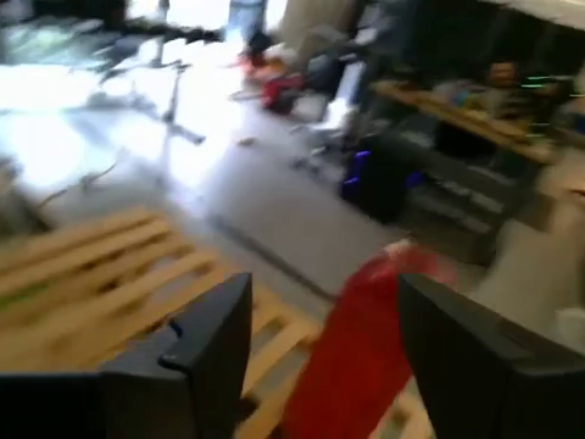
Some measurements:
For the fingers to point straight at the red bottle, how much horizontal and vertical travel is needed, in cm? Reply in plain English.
Move 2.4 cm right and 9.0 cm down to align with the red bottle.
